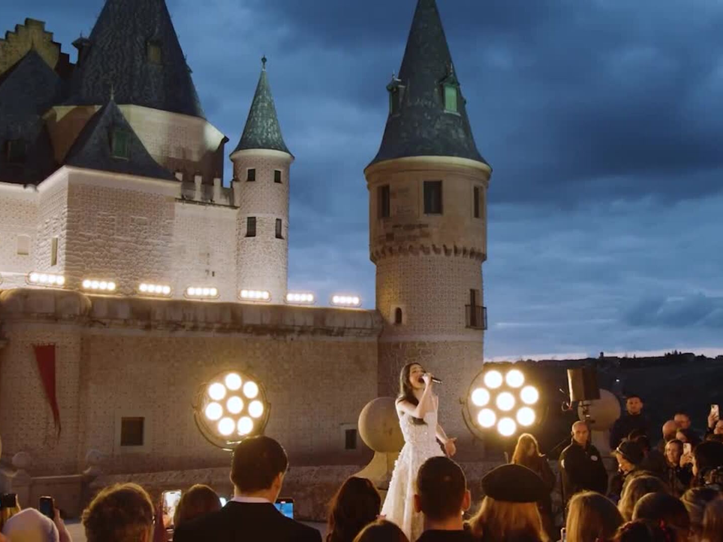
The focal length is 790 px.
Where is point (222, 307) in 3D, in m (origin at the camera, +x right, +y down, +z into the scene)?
(-3.86, 1.03, 22.28)

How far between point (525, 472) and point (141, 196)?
26273 millimetres

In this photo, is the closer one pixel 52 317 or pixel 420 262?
pixel 52 317

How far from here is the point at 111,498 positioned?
3.46 m

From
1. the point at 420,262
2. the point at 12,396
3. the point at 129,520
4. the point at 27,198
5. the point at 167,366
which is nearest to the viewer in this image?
the point at 129,520

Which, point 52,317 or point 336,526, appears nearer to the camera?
point 336,526

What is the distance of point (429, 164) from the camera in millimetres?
25130

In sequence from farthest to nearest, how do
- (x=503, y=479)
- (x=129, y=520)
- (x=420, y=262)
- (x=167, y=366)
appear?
(x=420, y=262)
(x=167, y=366)
(x=503, y=479)
(x=129, y=520)

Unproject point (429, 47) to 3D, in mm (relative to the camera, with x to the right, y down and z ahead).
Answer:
(2295, -7532, 26562)

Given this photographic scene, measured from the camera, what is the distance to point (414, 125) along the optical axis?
2587cm

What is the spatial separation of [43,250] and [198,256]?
589 cm

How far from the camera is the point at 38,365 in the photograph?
18.3 m

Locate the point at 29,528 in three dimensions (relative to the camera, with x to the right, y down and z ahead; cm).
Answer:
(-166, 129, 404)

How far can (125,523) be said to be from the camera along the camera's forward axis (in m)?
3.40

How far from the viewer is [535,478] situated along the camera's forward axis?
4.22 meters

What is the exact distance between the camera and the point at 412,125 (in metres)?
25.9

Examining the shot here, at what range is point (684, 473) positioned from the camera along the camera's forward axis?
7584 mm

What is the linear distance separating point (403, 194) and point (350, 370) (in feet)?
19.1

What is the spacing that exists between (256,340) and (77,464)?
20.0 ft

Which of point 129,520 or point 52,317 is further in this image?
point 52,317

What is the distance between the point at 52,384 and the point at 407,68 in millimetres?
15171

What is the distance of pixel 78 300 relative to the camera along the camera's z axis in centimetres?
1900

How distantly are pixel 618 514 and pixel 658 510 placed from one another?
26 cm
